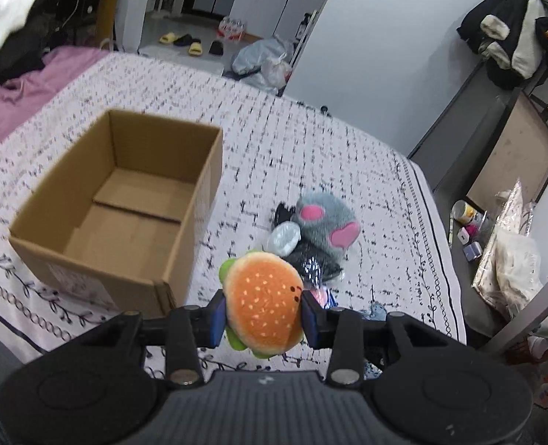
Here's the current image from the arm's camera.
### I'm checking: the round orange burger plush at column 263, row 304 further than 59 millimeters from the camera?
yes

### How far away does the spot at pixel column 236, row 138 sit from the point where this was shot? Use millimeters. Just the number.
467

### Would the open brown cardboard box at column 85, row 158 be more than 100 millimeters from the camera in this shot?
yes

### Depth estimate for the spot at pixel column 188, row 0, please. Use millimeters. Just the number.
2288

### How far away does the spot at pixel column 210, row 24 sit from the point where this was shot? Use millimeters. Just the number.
2321

